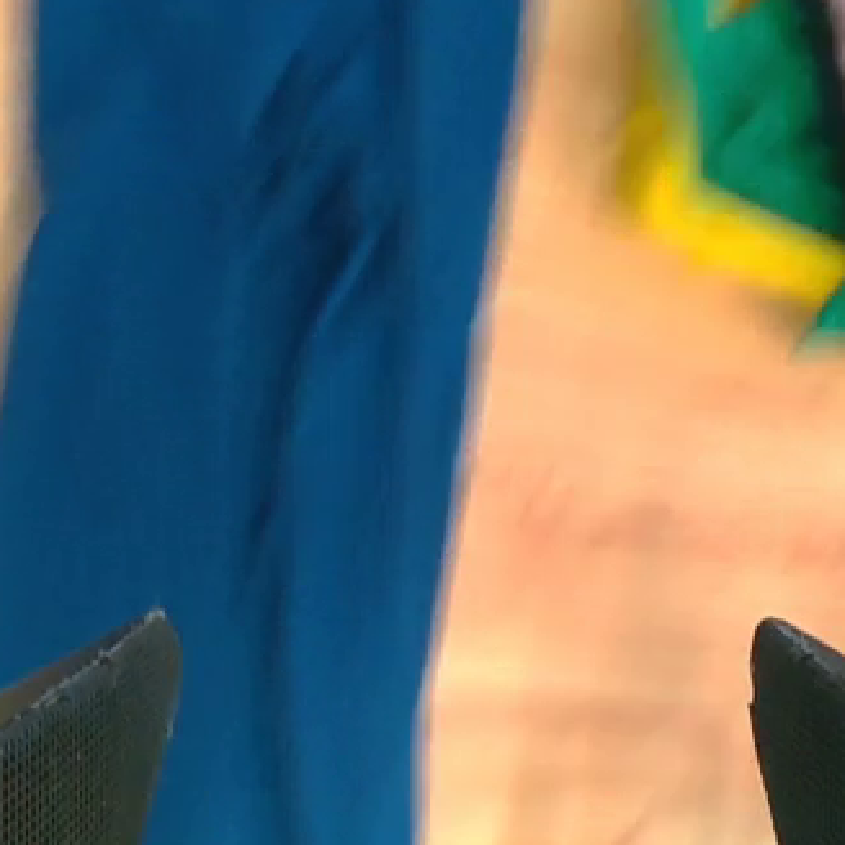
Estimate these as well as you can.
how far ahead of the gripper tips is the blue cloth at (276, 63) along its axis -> roughly 11.4 inches
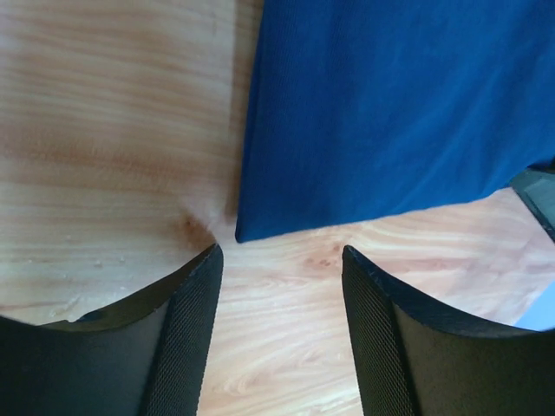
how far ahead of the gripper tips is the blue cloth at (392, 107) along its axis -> roughly 1.9 inches
